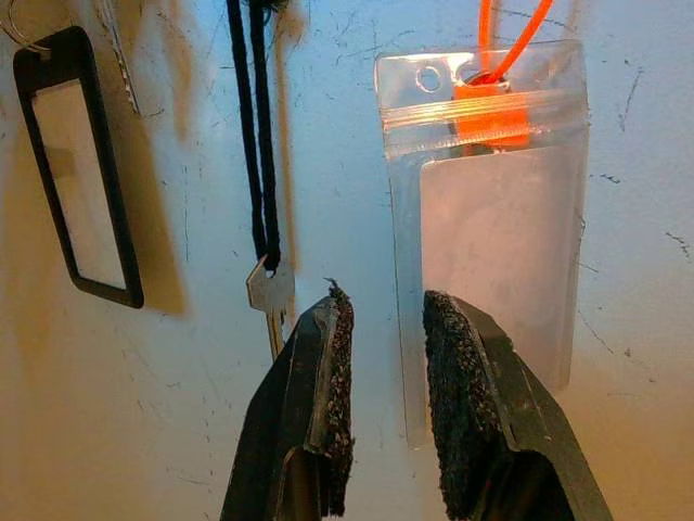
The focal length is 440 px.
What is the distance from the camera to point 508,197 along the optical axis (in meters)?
0.109

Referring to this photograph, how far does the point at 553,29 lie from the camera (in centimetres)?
10.2

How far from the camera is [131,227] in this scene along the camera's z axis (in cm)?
18.5

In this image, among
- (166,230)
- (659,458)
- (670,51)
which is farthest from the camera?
(166,230)

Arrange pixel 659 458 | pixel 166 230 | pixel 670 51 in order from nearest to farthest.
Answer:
pixel 670 51
pixel 659 458
pixel 166 230

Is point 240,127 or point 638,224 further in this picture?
point 240,127

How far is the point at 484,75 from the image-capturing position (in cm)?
10.5

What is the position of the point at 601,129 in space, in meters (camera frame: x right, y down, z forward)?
(0.060, -0.030, 0.105)

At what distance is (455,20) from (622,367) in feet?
0.330

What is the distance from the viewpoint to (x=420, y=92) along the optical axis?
0.359 ft

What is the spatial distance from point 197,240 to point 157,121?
46mm

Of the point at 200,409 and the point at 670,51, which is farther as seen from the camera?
the point at 200,409

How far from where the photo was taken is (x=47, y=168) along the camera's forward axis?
183mm

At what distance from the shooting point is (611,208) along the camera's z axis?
10.9cm

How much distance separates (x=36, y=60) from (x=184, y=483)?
0.211 metres

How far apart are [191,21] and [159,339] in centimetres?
13.5

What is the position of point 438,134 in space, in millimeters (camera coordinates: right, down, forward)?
(22, -29, 106)

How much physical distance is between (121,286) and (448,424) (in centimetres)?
15.2

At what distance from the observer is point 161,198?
0.172 meters

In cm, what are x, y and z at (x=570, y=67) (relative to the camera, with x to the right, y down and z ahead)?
(5.2, -4.4, 10.2)

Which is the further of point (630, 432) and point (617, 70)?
point (630, 432)

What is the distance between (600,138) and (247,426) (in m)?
0.101

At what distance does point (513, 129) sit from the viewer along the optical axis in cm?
10.6
